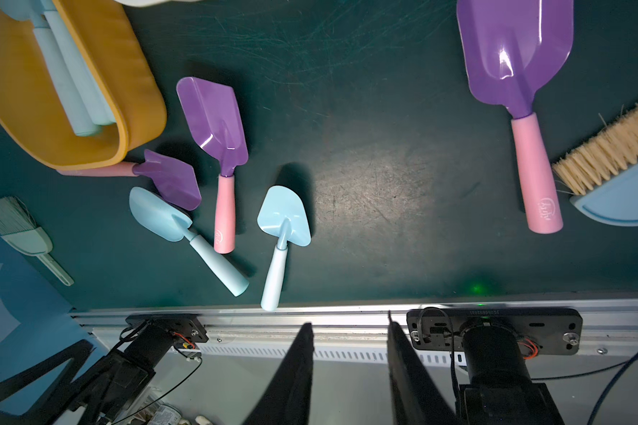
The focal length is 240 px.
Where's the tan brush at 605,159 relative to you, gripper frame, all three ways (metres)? right: 0.216, up: 0.028, forward: 0.136
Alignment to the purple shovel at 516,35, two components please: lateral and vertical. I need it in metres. right: 0.125, up: 0.112
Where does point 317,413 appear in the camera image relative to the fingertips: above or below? below
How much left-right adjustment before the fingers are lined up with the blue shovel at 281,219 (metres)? left: 0.082
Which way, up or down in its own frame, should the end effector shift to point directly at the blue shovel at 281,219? down
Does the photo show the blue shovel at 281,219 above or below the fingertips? above
